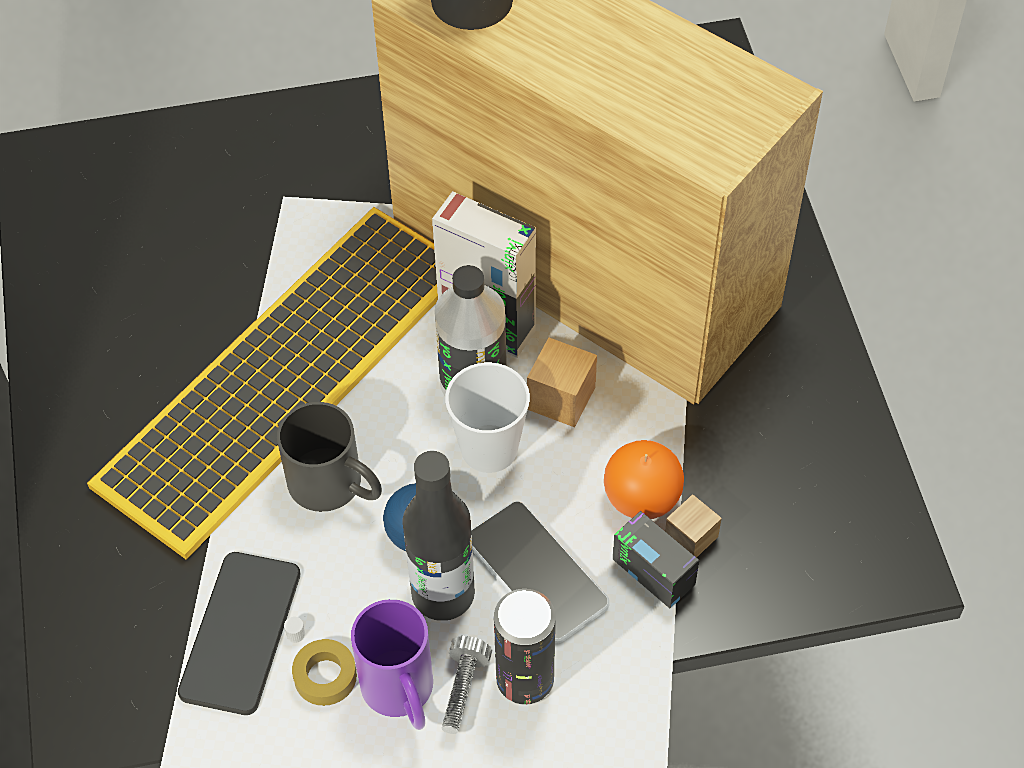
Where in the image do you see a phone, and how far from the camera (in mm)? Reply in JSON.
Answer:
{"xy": [538, 566], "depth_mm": 1712}

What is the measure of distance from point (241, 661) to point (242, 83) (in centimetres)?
161.6

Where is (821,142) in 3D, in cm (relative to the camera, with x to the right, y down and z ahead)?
(51.0, -39.8, 298.4)

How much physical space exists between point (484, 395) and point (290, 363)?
0.209 metres

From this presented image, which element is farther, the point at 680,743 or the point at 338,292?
the point at 680,743

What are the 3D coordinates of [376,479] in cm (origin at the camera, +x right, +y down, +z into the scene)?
(-12.8, 9.0, 170.4)

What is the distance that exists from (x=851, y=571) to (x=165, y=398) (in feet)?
2.304

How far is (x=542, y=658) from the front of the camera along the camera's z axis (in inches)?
61.74

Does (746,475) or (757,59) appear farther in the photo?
(746,475)

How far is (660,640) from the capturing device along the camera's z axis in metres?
1.677

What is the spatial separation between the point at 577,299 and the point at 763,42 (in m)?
1.428

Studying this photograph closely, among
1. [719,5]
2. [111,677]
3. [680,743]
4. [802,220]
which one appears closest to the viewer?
[111,677]

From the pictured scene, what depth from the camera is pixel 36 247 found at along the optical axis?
194.2cm

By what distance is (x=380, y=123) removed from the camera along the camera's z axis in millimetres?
2035

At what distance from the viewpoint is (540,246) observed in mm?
1799

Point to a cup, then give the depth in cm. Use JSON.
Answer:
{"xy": [488, 409], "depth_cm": 178.7}

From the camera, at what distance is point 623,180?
162.6cm

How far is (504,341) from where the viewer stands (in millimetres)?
1765

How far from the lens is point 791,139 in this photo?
5.295 feet
